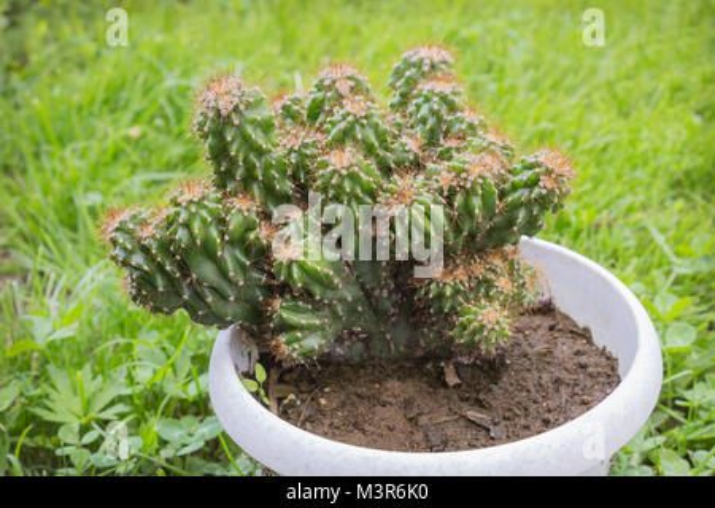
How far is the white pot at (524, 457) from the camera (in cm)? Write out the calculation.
Opposite edges: (210, 355), (661, 355)
True span ≈ 21.3 cm
Span in the image = 661 − 210 = 451 px
Focal length ≈ 1400 px
Distance = focal length × true span ÷ span in the image = 1400 × 21.3 ÷ 451 = 66.1 cm
